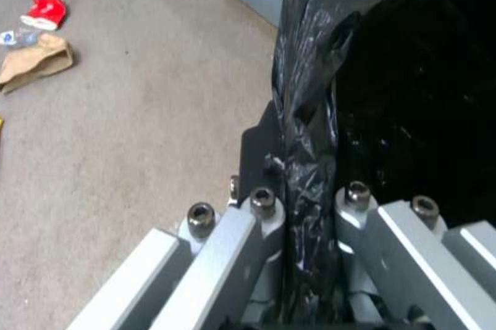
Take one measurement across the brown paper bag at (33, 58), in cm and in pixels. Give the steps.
Physical size ≈ 18.0 cm
Endpoints: (0, 73), (69, 44)
Apparent size = √((69 - 0)² + (73 - 44)²) = 75 px
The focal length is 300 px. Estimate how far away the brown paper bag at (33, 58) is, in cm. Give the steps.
Depth = focal length × physical size / apparent size = 300 × 18.0 / 75 = 72.0 cm
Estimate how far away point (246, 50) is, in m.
0.67
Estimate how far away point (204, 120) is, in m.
0.60
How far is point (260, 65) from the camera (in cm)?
63.8
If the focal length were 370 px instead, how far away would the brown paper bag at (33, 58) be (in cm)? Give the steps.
Depth = focal length × physical size / apparent size = 370 × 18.0 / 75 = 88.8 cm
